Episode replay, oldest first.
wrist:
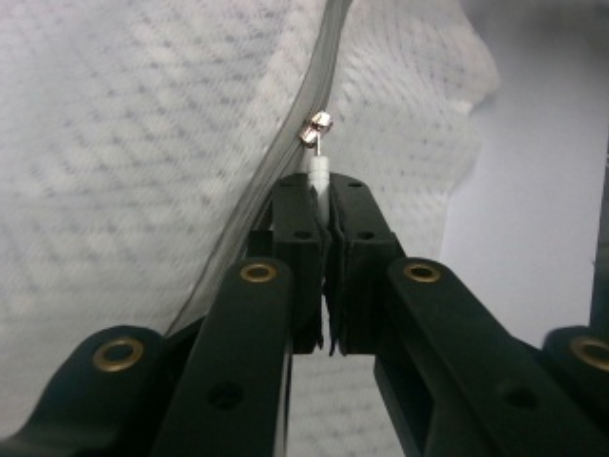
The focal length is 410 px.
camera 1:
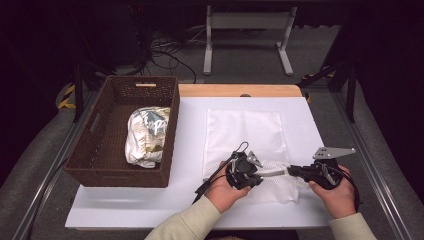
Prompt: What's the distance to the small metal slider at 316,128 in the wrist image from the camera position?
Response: Roughly 12.5 cm.

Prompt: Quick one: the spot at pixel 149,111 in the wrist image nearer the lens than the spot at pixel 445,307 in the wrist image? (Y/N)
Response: N.

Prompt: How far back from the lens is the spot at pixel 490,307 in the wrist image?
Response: About 15.6 cm from the camera.

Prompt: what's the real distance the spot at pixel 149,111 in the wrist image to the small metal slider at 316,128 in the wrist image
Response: Around 6.4 cm.

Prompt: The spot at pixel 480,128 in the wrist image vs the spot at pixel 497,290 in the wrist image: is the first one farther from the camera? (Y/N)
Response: Y.

